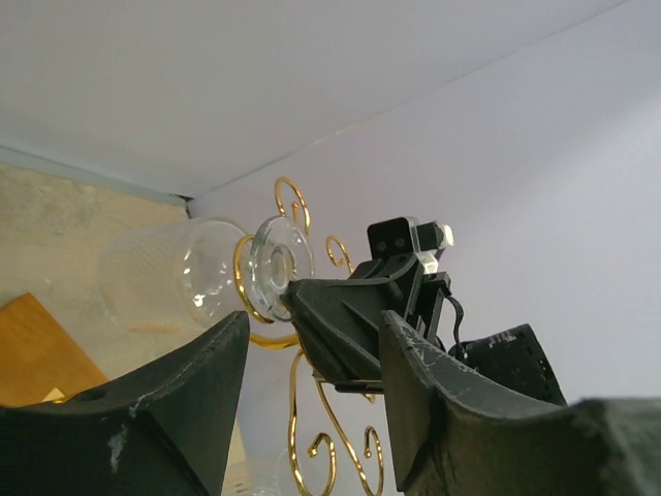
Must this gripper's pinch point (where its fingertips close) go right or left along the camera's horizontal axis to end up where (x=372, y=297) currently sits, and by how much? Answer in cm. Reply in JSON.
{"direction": "right", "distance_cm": 3.2}

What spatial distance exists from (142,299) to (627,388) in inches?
26.13

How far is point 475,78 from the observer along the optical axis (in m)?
0.670

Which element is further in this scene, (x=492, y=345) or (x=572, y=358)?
(x=572, y=358)

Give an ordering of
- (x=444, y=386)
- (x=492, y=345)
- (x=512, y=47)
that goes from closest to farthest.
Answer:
(x=444, y=386), (x=492, y=345), (x=512, y=47)

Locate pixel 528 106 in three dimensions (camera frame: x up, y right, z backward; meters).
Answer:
(0.233, 0.311, -0.642)

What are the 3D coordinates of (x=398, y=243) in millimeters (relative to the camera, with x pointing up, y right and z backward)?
(7, 53, -341)

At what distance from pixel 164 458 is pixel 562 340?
0.662m

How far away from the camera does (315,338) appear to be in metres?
0.232

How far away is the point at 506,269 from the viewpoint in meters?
0.635

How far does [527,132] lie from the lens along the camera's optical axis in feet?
2.100

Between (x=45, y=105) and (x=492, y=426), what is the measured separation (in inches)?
22.08

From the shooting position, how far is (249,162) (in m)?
0.740

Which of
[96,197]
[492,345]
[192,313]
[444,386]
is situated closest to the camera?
[444,386]

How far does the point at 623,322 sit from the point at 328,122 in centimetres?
55.3

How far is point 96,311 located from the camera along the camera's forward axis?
0.513m

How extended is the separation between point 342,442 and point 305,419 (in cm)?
7.4

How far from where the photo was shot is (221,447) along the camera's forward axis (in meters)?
0.102

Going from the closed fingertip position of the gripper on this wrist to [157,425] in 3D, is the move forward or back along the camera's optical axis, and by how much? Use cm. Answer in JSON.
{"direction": "back", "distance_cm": 8.5}

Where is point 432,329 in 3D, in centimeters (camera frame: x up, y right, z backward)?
(-5.2, 6.5, -27.1)

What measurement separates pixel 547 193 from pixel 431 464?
654mm

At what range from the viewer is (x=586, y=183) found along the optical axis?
24.02 inches

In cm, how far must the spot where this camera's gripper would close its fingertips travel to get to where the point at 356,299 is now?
10.4

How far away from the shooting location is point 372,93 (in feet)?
2.104

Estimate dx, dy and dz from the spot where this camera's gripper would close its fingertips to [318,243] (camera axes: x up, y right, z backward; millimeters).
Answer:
(40, -23, -578)

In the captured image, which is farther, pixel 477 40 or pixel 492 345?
pixel 477 40

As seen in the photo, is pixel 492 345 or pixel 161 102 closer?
pixel 492 345
